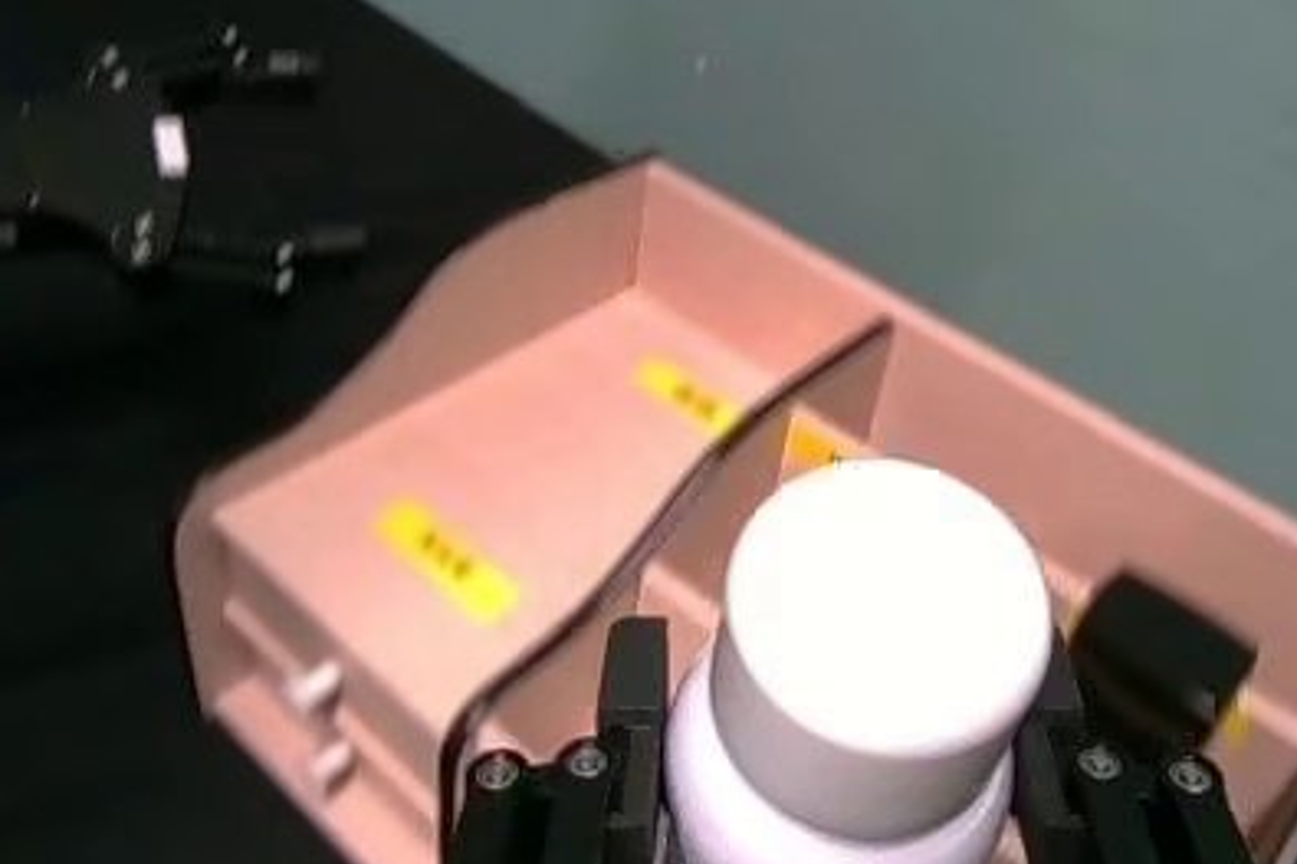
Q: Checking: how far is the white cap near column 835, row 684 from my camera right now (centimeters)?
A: Its depth is about 12.2cm.
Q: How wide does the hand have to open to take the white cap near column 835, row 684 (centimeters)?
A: About 3.2cm.
